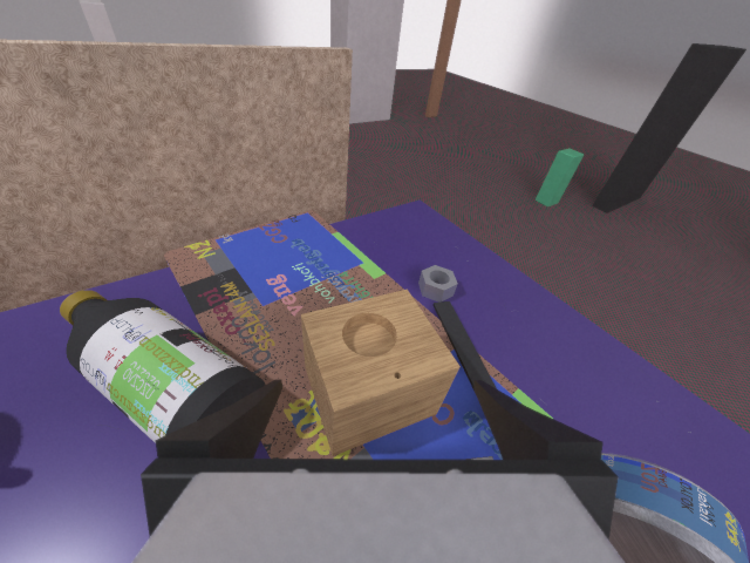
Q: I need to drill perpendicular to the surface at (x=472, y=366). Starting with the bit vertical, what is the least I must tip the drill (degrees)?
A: 1 deg
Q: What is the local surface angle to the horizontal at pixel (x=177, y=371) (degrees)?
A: 3 deg
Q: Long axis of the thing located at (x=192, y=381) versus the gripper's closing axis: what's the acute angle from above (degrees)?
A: 31 deg
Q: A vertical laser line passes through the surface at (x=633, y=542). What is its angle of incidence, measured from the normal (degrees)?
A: 90 deg
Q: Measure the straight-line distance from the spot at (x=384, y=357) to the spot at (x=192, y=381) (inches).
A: 5 inches
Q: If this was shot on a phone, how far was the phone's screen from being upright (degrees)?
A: 42 deg
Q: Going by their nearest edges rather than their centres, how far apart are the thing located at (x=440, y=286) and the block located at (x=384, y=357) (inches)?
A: 3 inches
